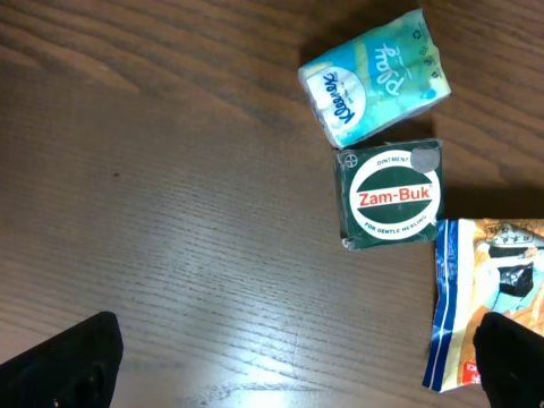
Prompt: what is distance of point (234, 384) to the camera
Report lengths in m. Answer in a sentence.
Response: Relative to the camera, point (234, 384) sits at a depth of 0.275 m.

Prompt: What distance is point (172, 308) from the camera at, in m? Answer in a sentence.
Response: The z-distance from the camera to point (172, 308) is 0.264 m.

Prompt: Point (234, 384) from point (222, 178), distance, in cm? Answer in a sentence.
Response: Measured in 3D, the distance from point (234, 384) to point (222, 178) is 15.4 cm.

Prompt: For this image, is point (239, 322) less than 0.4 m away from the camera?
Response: yes

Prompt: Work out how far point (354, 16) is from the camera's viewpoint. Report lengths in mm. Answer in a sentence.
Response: The camera sees point (354, 16) at a depth of 223 mm.

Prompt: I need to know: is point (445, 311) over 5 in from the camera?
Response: yes

